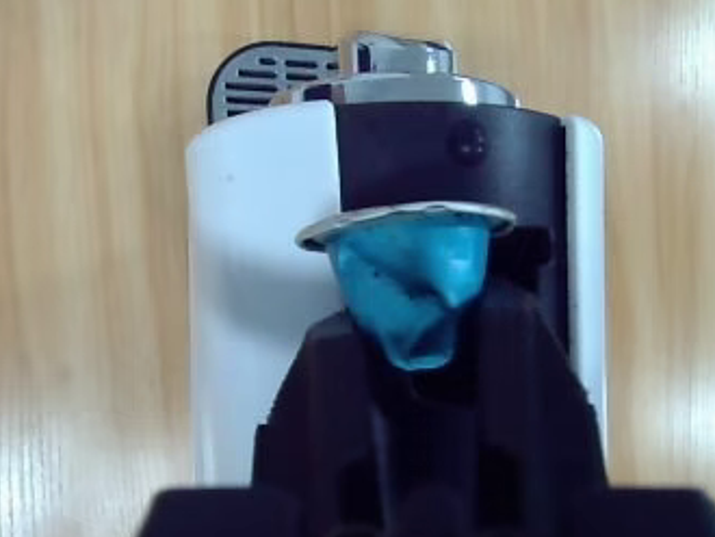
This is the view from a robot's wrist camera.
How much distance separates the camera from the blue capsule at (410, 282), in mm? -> 111 mm.
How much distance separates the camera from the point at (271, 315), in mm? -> 130 mm.
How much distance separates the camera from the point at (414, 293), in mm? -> 111 mm.
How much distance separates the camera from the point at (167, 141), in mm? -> 325 mm.
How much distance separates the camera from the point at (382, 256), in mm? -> 114 mm.
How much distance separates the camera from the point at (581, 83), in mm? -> 382 mm.
